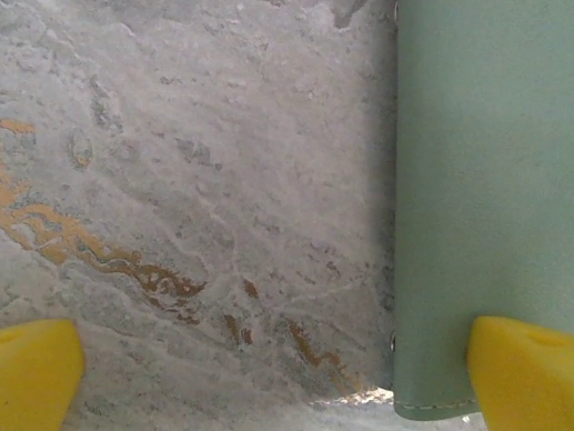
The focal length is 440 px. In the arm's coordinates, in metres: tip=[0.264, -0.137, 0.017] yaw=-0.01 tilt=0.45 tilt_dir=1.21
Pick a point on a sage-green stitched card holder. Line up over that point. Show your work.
Sage-green stitched card holder: pixel (502, 156)
Going straight down, the gripper lands at: (264, 331)
Gap right in the picture ≈ 0.046 m
Gap up in the picture ≈ 0.039 m
Picture right, in the arm's axes = (cos(yaw), sin(yaw)) = (cos(-0.01), sin(-0.01)) = (1.000, -0.010)
Picture up, in the arm's axes = (-sin(yaw), cos(yaw)) = (0.010, 1.000)
Move = gap right * picture right + gap up * picture up = 0.046 * (1.000, -0.010) + 0.039 * (0.010, 1.000) = (0.046, 0.039) m
New position = tip + move = (0.264, -0.137) + (0.046, 0.039) = (0.310, -0.098) m
Distance to move = sqrt(0.046^2 + 0.039^2) = 0.060 m
Lined up before the move (within 0.02 m)? 0.060 >= 0.02, so no
